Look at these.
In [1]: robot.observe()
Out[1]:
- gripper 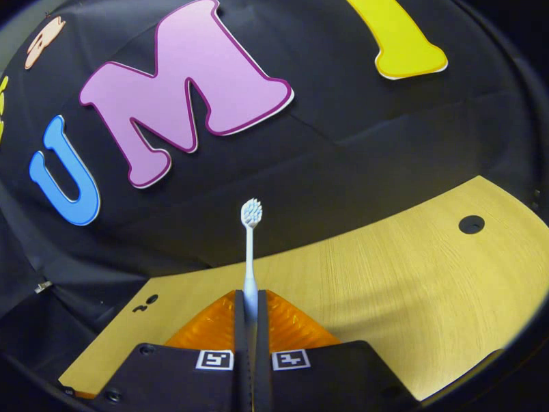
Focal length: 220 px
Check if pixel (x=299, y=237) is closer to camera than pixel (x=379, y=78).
No.

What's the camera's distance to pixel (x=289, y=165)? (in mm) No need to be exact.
Around 357 mm.

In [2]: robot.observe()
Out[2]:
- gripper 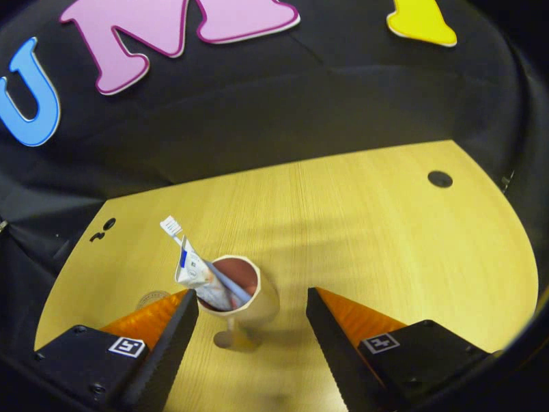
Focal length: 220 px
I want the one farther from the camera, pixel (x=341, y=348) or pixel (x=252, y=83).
Pixel (x=252, y=83).

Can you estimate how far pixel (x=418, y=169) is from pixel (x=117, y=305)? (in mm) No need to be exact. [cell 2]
Around 660 mm.

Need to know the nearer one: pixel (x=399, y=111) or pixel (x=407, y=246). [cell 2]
Pixel (x=407, y=246).

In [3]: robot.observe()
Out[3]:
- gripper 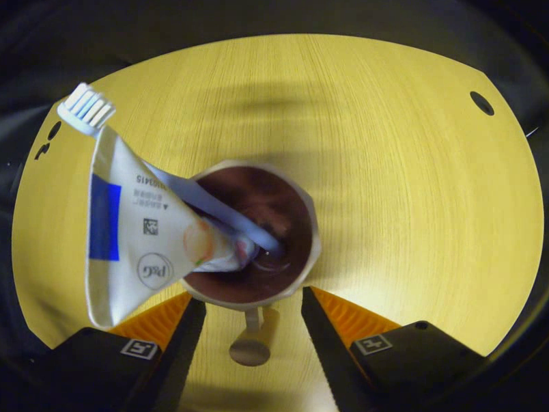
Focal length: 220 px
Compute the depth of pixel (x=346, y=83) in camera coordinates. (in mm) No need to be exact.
Around 219 mm.

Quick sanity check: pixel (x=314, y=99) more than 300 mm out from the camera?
No.

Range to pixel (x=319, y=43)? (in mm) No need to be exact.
Around 238 mm.

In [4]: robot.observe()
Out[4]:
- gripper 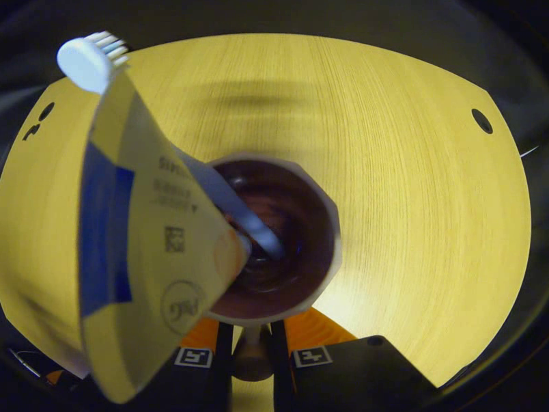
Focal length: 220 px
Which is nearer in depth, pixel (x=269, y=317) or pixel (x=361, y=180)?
Pixel (x=269, y=317).

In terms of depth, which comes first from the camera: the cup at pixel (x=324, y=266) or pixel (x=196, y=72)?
The cup at pixel (x=324, y=266).

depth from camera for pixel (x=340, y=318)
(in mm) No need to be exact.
Around 167 mm.

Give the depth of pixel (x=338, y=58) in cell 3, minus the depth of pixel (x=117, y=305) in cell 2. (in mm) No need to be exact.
-74 mm.

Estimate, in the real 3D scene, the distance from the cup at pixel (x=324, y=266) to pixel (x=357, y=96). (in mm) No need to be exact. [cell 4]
Around 230 mm.

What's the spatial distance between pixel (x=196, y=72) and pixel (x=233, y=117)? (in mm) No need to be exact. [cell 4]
Around 114 mm.

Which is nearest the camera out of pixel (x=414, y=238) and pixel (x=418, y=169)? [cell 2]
Pixel (x=414, y=238).

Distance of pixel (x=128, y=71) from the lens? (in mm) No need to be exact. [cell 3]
Around 270 mm.

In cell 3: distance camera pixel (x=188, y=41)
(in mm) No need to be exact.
Around 235 mm.

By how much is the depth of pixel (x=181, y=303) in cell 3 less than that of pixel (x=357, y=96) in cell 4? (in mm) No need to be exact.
109 mm.

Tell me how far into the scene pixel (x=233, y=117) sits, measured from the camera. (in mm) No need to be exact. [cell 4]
Around 208 mm.

